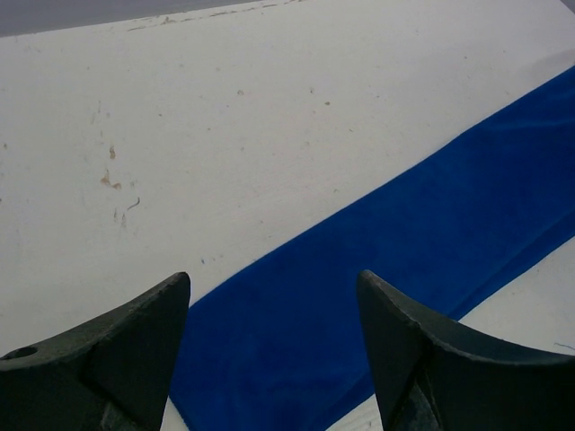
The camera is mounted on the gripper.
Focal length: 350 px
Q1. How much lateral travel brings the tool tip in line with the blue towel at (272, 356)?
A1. 0.4 in to the left

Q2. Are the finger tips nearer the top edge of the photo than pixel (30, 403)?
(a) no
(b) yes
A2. (b)

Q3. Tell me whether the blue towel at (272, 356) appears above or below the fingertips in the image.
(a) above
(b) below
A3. (b)

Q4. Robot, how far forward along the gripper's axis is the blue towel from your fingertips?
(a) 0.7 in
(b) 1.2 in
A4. (b)

